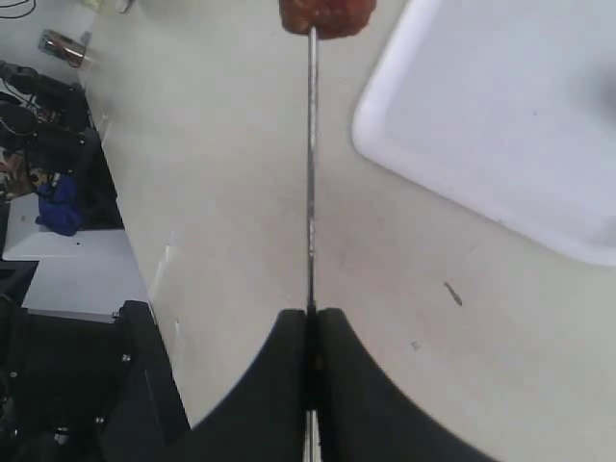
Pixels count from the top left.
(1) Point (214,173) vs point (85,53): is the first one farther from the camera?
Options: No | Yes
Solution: No
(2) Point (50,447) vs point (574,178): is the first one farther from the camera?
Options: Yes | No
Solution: Yes
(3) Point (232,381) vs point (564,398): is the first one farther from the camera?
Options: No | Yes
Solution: Yes
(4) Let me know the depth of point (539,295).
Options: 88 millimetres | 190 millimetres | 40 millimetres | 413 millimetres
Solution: 190 millimetres
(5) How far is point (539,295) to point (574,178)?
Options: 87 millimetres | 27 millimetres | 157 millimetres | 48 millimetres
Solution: 48 millimetres
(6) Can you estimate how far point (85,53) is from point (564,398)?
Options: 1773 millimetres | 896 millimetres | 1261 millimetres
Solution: 1773 millimetres
